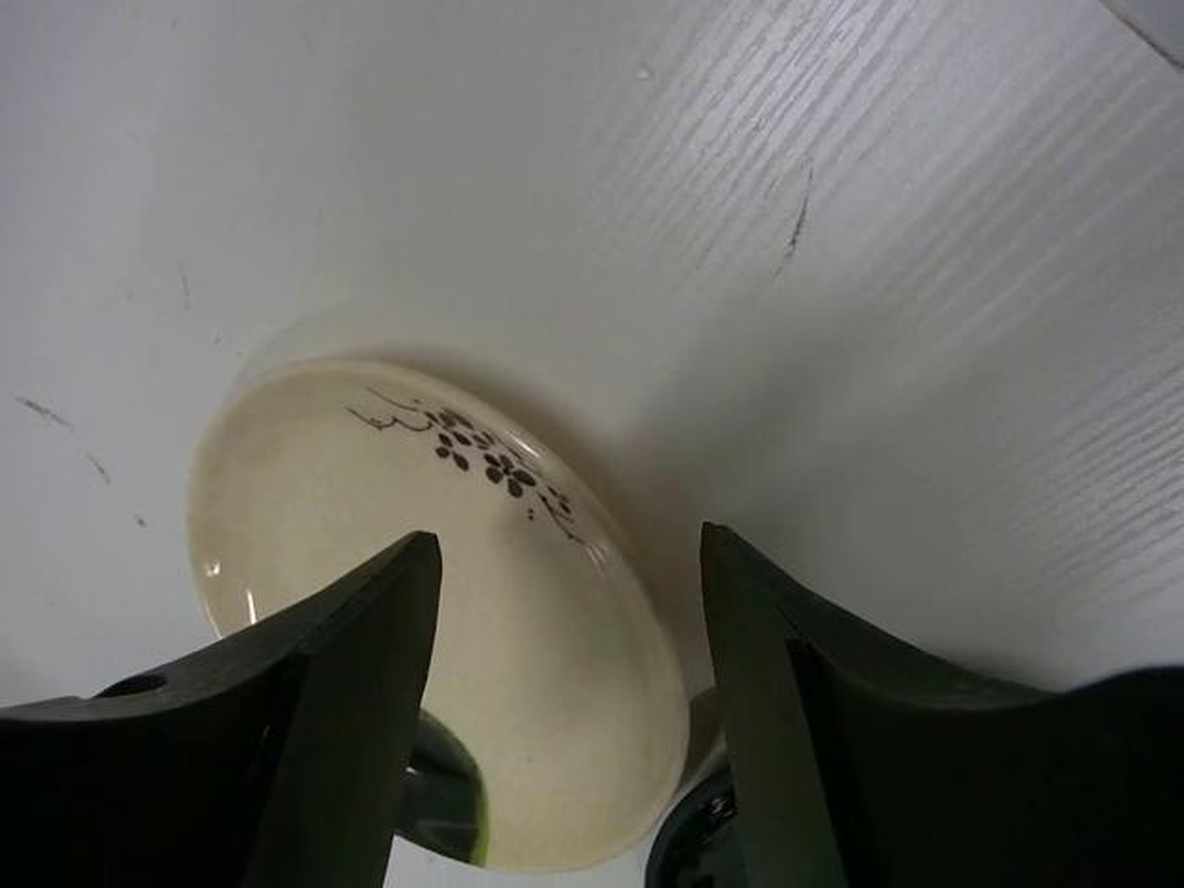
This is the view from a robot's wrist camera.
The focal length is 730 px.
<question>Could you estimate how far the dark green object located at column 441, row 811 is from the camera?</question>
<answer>21.8 centimeters</answer>
